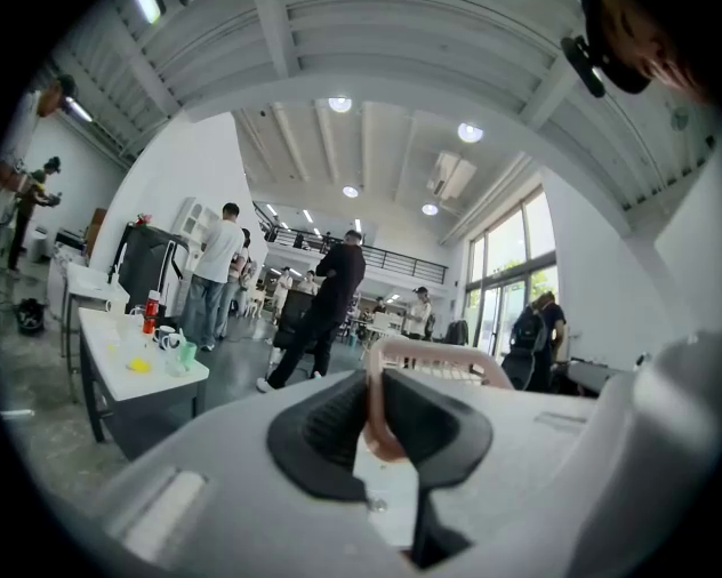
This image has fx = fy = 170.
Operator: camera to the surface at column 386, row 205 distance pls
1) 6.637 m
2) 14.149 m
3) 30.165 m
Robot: 1) 6.637 m
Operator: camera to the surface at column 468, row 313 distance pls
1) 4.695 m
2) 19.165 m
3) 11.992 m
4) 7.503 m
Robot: 1) 4.695 m
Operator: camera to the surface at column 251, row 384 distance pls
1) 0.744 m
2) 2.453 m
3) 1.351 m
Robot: 3) 1.351 m
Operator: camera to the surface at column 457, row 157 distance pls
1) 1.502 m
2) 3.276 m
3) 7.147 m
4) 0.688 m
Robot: 2) 3.276 m
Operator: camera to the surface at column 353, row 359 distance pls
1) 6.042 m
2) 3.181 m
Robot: 2) 3.181 m
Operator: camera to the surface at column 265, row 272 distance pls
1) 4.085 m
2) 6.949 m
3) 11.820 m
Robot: 2) 6.949 m
